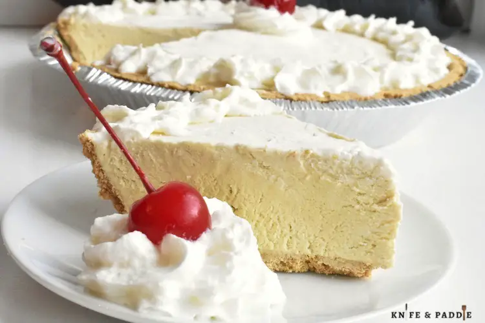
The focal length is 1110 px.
The length of the cherry stem at 59,57 is about 5.1 cm.
distance from the pie slice at 260,176 to the maraschino cherry at 156,203 is roughly 5.1 cm
Comparing the graham cracker crust at 268,257 and the maraschino cherry at 156,203, the more distant object is the graham cracker crust.
Measured end to end, the maraschino cherry at 156,203 is approximately 6.5 cm.
From the cherry stem at 59,57 to the graham cracker crust at 268,257 it is 9.0 cm.
The pie slice at 260,176 is at a depth of 33.5 cm.
